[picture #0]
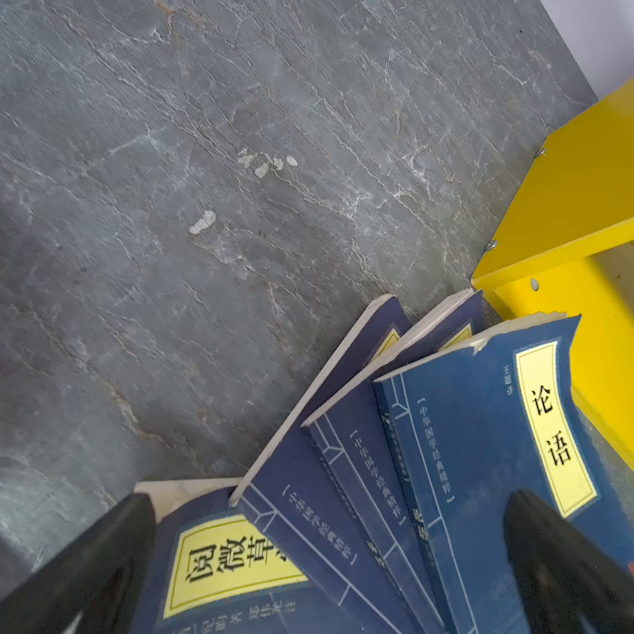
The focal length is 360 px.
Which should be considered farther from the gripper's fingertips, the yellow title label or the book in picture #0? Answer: the yellow title label
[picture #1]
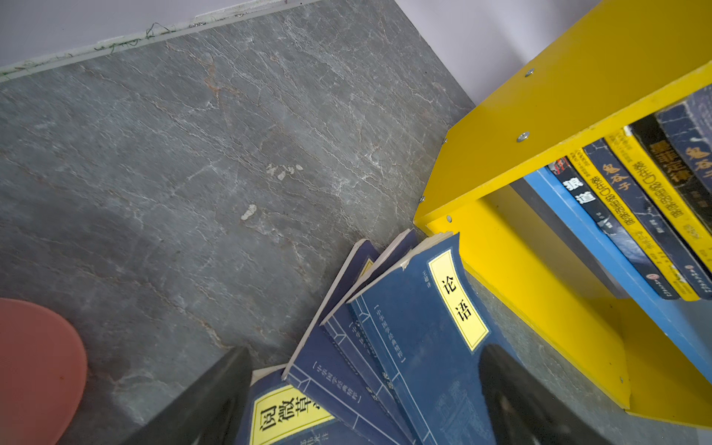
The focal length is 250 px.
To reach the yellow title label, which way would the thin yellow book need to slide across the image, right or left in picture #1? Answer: left
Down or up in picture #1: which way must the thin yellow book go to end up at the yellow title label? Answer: down
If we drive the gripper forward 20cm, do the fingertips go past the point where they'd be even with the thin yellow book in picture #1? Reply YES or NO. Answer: YES
